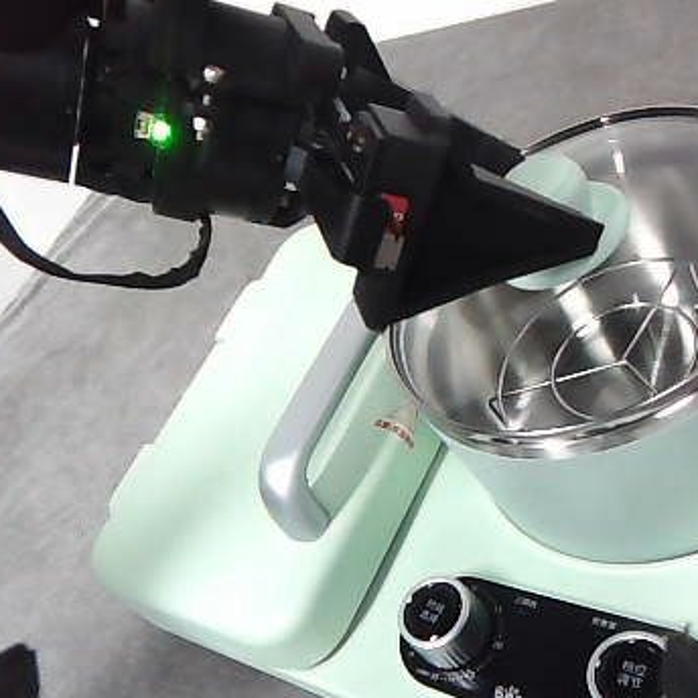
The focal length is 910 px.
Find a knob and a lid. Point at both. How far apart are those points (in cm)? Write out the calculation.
Knob: pixel (447, 627), depth ≈ 36.4 cm
Lid: pixel (565, 362), depth ≈ 38.1 cm
Offset across the image ≈ 11.9 cm
Depth offset = 38.1 − 36.4 = 1.7 cm
Distance = √(offset across the image² + depth offset²) = √(11.9² + 1.7²) = 12.0 cm
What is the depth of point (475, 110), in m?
0.705
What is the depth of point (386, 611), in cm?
40.9
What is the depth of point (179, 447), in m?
0.504
